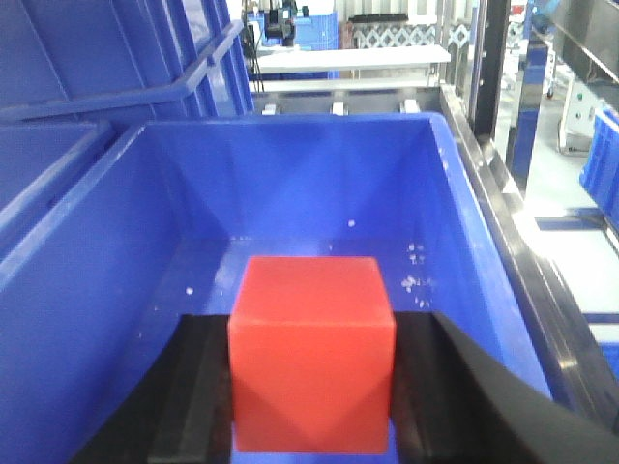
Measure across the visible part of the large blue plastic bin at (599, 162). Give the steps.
Real size ≈ 18.5 cm
Edge pixels: (599, 111), (599, 208)
Apparent size = 208 − 111 = 97 px
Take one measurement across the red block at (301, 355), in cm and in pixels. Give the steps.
Real size ≈ 3.5 cm
Edge pixels: (230, 355), (393, 355)
Apparent size = 393 − 230 = 163 px
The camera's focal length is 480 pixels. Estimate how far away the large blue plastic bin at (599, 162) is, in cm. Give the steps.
Depth = focal length × real size ÷ apparent size = 480 × 18.5 ÷ 97 = 91.5 cm
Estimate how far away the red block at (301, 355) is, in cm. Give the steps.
Depth = focal length × real size ÷ apparent size = 480 × 3.5 ÷ 163 = 10.3 cm
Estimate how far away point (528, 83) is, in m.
0.79
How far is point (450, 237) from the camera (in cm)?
39.4
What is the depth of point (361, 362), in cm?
10.4
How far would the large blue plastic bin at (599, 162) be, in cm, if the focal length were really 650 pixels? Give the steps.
Depth = focal length × real size ÷ apparent size = 650 × 18.5 ÷ 97 = 124.0 cm
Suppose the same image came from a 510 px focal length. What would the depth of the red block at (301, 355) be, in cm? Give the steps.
Depth = focal length × real size ÷ apparent size = 510 × 3.5 ÷ 163 = 11.0 cm
